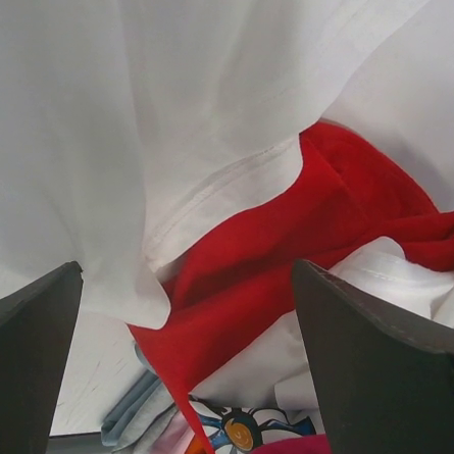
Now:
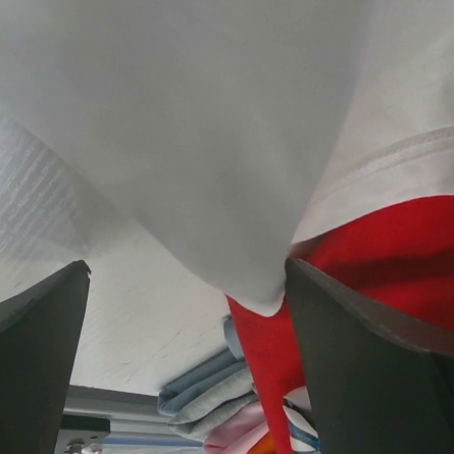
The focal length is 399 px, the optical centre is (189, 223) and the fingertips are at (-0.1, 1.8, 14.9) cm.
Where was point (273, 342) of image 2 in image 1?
[169, 349]
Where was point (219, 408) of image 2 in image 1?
[153, 424]
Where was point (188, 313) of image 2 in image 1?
[100, 345]
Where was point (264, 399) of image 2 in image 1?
[176, 399]
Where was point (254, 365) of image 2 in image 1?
[161, 373]
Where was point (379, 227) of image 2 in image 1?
[221, 240]
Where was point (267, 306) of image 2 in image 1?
[154, 321]
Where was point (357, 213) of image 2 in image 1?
[201, 233]
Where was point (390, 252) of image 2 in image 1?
[237, 257]
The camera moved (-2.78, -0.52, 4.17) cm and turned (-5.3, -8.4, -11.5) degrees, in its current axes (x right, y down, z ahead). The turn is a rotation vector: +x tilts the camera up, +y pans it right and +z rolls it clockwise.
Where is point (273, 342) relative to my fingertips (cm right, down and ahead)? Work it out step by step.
In image 1: (169, 349)
Lens distortion: small
With the camera's turn undone = (169, 349) rotated by (5.3, 8.4, 11.5) degrees = (207, 309)
Shift in x = 207 - 273 = -66 px
Pixels from centre = 207 - 189 = 18 px
Depth = (focal length × move right - pixels from centre × move ahead) / shift = (399 × (-2.78) - 18 × 4.17) / (-66) = (-1109.22 - 75.06) / (-66) = -1184.28 / (-66) = 17.9 cm
Right of the camera = (x - centre x) × depth / focal length = (273 - 189) × 17.9 / 399 = 3.8 cm
Down from the camera = (y - centre y) × depth / focal length = (342 - 223) × 17.9 / 399 = 5.3 cm
From the fingertips = (right, down, depth) - fingertips = (3.8, 5.3, 17.9) - (-0.1, 1.8, 14.9) = (3.9, 3.5, 3.0) cm
Between the fingers? no
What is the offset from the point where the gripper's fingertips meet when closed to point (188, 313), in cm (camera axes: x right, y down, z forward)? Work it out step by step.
In image 1: (100, 345)
Lens distortion: small
With the camera's turn undone = (100, 345) rotated by (5.3, 8.4, 11.5) degrees = (143, 290)
Shift in x = 143 - 188 = -45 px
Pixels from centre = 143 - 189 = -46 px
Depth = (focal length × move right - pixels from centre × move ahead) / shift = (399 × (-2.78) - (-46) × 4.17) / (-45) = (-1109.22 - (-191.82)) / (-45) = -917.4 / (-45) = 20.4 cm
Right of the camera = (x - centre x) × depth / focal length = (188 - 189) × 20.4 / 399 = -0.1 cm
Down from the camera = (y - centre y) × depth / focal length = (313 - 223) × 20.4 / 399 = 4.6 cm
From the fingertips = (right, down, depth) - fingertips = (-0.1, 4.6, 20.4) - (-0.1, 1.8, 14.9) = (0.0, 2.8, 5.5) cm
Between the fingers? no
